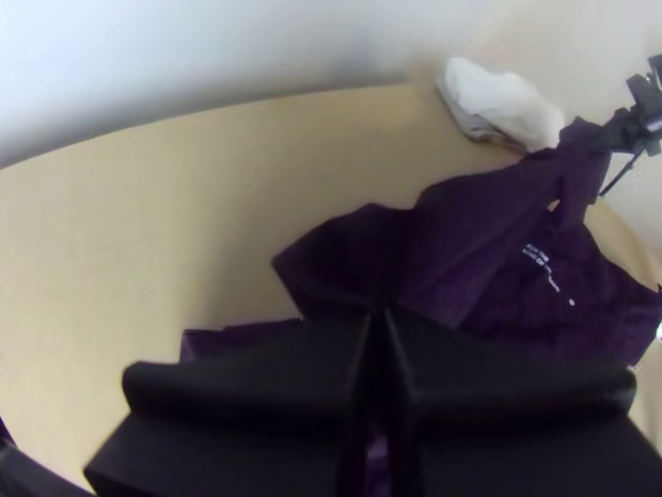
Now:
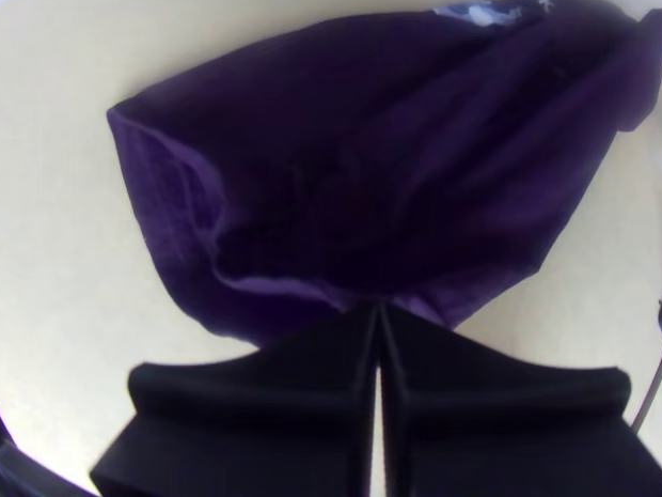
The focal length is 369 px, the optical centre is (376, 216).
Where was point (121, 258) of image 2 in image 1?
out of view
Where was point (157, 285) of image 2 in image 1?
out of view
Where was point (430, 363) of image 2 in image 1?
on the gripper
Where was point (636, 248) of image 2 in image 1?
hidden
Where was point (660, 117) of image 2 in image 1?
hidden
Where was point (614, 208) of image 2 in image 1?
hidden
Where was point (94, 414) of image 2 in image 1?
out of view
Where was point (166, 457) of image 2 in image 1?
on the gripper
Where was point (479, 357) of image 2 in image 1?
on the gripper
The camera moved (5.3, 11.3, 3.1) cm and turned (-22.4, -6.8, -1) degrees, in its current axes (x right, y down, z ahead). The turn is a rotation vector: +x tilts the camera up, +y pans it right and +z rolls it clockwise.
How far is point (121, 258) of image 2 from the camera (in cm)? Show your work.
Match in image 1: out of view, so can't triangulate
Depth by eye ≈ 18.2 cm
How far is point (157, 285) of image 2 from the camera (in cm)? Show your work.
Match in image 1: out of view, so can't triangulate
Depth by eye ≈ 18.5 cm
